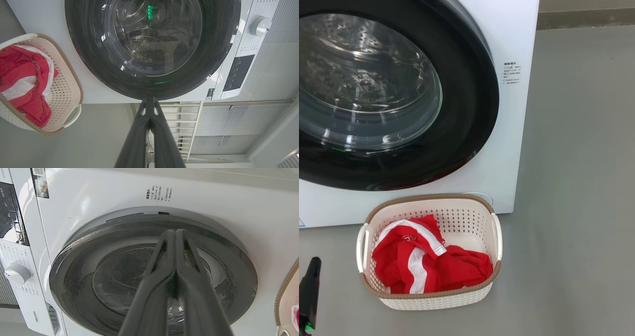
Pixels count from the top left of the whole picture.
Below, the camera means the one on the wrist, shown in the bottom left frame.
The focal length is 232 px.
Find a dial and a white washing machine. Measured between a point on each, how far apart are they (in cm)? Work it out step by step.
Dial: pixel (17, 272), depth ≈ 56.1 cm
White washing machine: pixel (197, 172), depth ≈ 46.8 cm
Offset across the image ≈ 48.0 cm
Depth offset = 56.1 - 46.8 = 9.3 cm
Straight-line distance = √(offset across the image² + depth offset²) = √(48.0² + 9.3²) = 48.9 cm
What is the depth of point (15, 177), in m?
0.431
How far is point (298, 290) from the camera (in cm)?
58.6
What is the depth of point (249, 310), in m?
0.669
